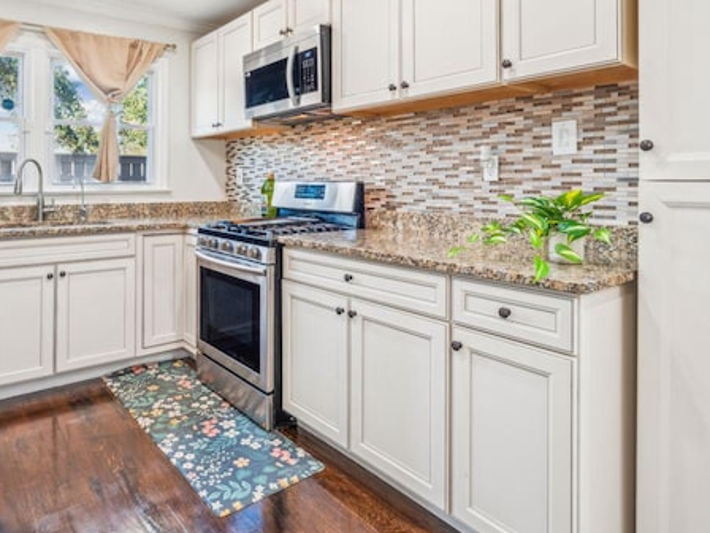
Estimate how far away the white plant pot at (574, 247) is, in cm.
172.8
